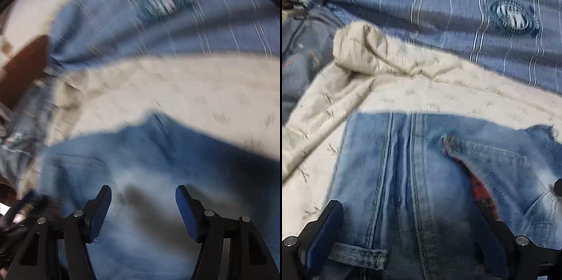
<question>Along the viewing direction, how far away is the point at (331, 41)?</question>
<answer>34.1 cm.</answer>
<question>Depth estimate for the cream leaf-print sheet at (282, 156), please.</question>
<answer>16.9 cm.</answer>
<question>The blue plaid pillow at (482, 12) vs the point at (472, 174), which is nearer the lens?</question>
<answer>The point at (472, 174).</answer>
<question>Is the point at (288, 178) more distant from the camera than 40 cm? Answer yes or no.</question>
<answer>No.</answer>
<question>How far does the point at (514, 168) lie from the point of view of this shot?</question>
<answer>16.9 cm.</answer>
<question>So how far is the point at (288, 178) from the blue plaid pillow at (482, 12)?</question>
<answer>49.6 cm.</answer>
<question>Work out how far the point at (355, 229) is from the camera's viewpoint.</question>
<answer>10.6 cm.</answer>
